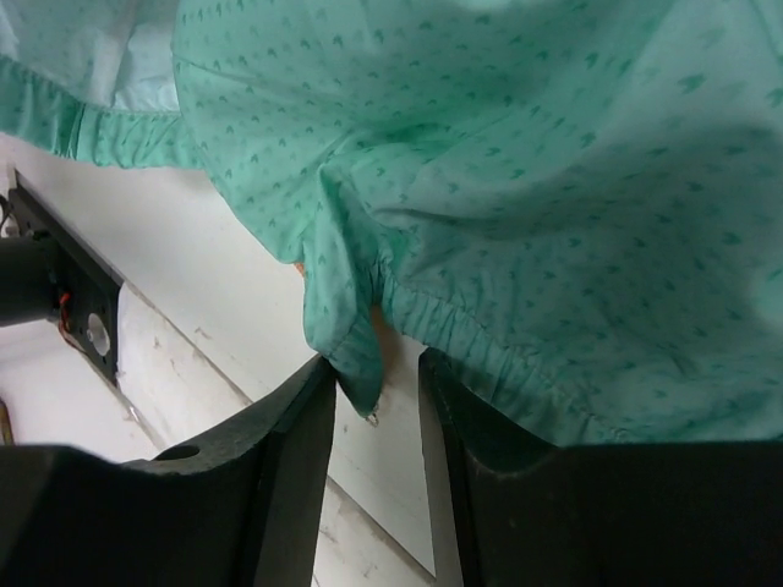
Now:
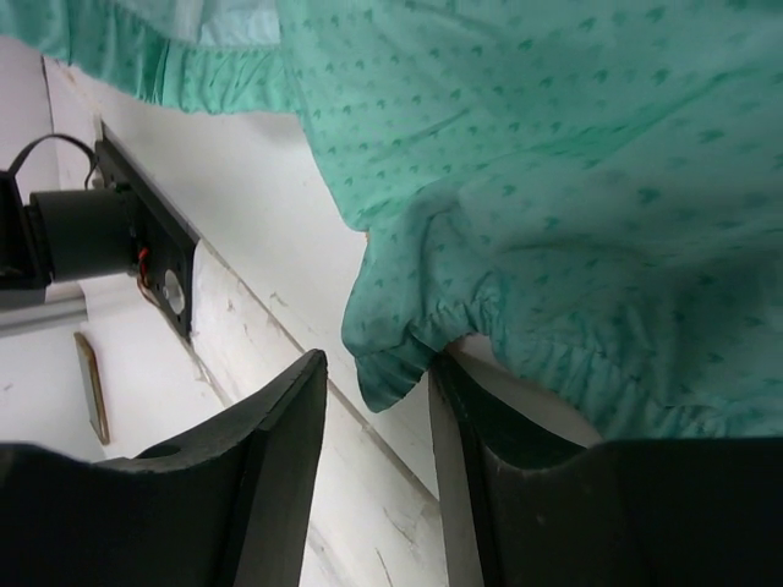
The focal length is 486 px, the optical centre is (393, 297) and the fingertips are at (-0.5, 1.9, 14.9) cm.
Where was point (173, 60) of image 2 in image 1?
[87, 121]
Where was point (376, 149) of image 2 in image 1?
[288, 184]
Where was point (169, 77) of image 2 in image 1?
[83, 136]
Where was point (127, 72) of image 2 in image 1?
[43, 131]
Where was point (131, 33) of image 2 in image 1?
[48, 98]
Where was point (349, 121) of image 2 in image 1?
[258, 168]
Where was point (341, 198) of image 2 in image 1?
[270, 240]
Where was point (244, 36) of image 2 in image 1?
[154, 103]
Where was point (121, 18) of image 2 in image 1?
[38, 85]
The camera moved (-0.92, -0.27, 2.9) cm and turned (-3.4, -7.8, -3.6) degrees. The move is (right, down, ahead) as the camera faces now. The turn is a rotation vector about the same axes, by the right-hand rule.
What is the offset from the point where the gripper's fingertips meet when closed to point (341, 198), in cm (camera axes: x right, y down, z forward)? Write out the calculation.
Match in image 1: (270, 240)
Lens distortion: too large to triangulate
Depth ≈ 14.3 cm
Right of the camera = (x - centre x) × depth / focal length = (341 - 393) × 14.3 / 486 = -1.5 cm
Down from the camera = (y - centre y) × depth / focal length = (198 - 297) × 14.3 / 486 = -2.9 cm
From the fingertips = (right, down, depth) - fingertips = (-1.5, -2.9, 14.3) - (-0.5, 1.9, 14.9) = (-1.0, -4.8, -0.6) cm
Between the fingers? no
